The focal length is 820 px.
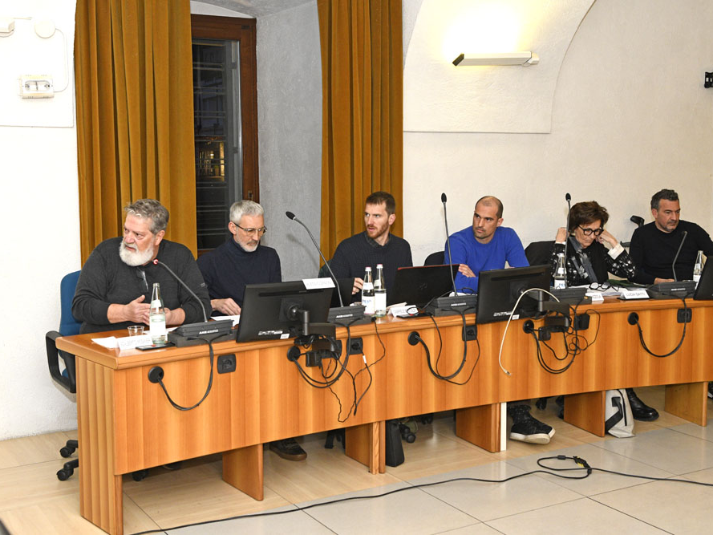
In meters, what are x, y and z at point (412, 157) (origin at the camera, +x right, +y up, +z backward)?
(0.36, 0.70, -5.20)

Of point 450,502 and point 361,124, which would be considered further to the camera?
point 361,124

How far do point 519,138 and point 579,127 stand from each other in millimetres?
529

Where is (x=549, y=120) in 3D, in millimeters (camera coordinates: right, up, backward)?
(1318, 1001, -5613)

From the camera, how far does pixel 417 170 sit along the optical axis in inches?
206

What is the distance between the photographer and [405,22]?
16.6ft

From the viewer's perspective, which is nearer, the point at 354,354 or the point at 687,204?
the point at 354,354

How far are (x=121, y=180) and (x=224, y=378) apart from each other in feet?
4.95

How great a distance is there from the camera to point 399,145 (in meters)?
5.08

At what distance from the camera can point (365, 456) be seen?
150 inches

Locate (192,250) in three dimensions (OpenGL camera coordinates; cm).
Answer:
(-90, 9, -448)

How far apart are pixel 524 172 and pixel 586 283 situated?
3.62ft

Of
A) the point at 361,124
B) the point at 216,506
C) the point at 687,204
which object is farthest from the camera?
the point at 687,204

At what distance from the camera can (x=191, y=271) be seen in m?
3.78

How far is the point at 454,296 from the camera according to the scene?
392cm

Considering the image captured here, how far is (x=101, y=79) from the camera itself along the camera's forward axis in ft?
13.8

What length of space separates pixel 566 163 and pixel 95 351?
3791mm

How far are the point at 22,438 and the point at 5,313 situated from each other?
0.66m

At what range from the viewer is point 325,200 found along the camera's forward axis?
4.91 metres

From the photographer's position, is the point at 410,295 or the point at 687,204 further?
the point at 687,204

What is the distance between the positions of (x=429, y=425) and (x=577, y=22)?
2884mm

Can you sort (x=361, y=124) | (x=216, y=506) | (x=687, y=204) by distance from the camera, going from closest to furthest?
(x=216, y=506), (x=361, y=124), (x=687, y=204)

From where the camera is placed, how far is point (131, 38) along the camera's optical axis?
4210 millimetres
